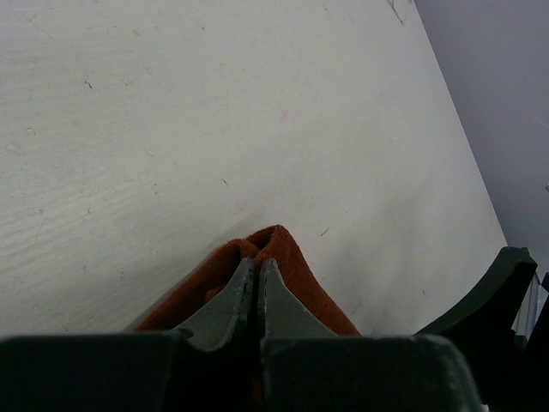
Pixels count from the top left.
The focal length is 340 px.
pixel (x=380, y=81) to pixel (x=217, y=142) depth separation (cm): 15.9
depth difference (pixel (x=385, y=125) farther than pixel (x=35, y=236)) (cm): 21.0
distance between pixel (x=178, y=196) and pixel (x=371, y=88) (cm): 24.1
